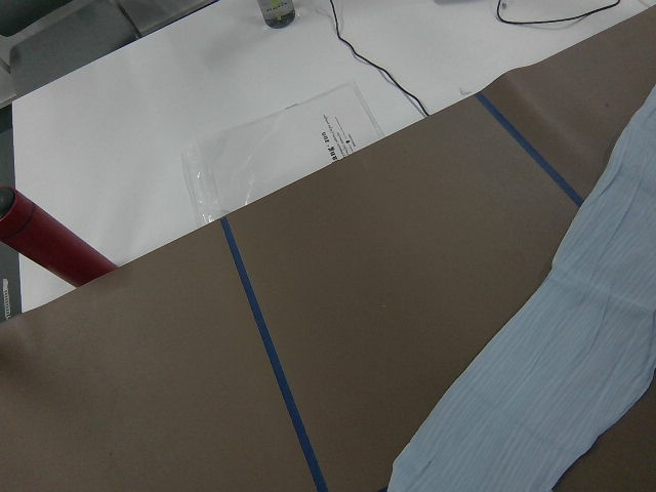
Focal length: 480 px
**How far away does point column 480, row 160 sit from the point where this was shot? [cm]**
61.8 centimetres

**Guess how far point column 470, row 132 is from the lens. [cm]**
64.2 centimetres

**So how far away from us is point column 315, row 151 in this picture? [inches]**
32.5 inches

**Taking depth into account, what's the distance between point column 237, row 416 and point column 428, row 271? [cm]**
27.1 centimetres

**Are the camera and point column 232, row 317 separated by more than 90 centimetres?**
nope

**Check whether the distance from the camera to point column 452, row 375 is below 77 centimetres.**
yep

